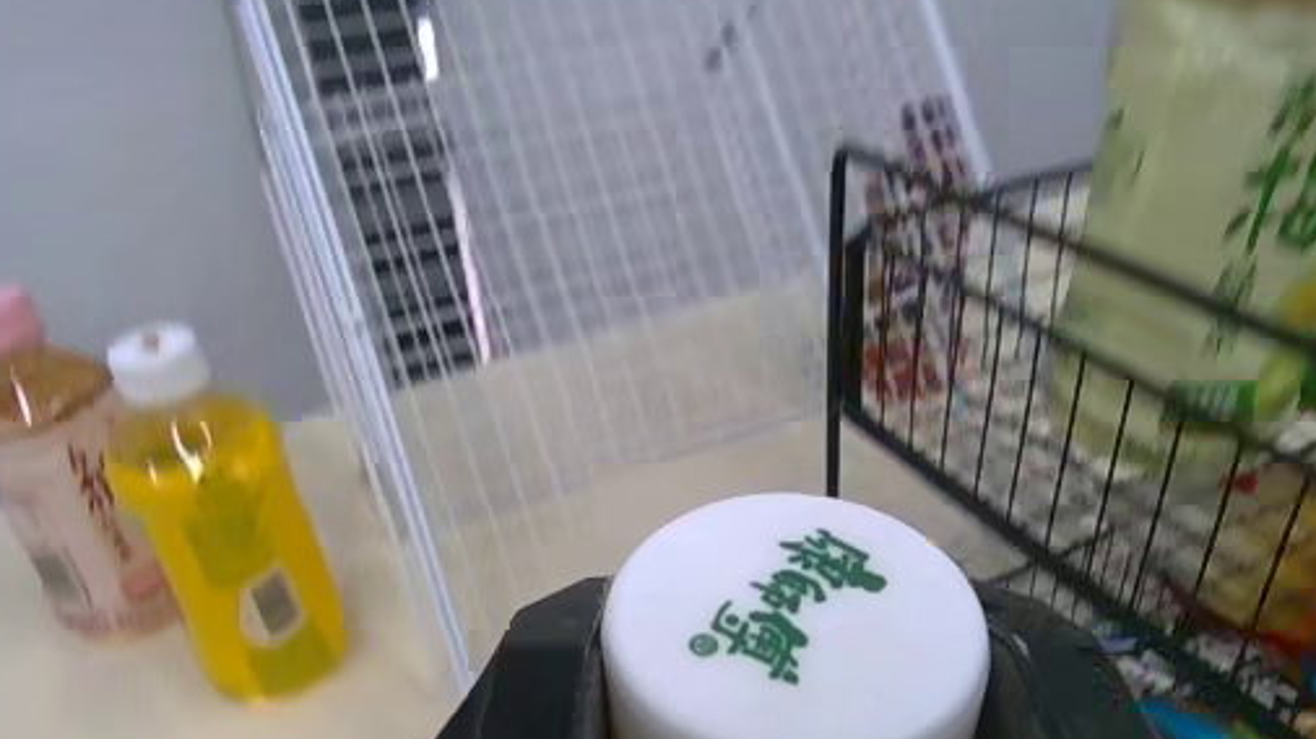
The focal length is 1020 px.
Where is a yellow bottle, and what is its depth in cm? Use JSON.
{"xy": [198, 464], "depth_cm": 36.3}
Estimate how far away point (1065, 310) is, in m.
0.290
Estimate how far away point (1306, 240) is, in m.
0.245
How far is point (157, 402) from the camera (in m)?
0.357
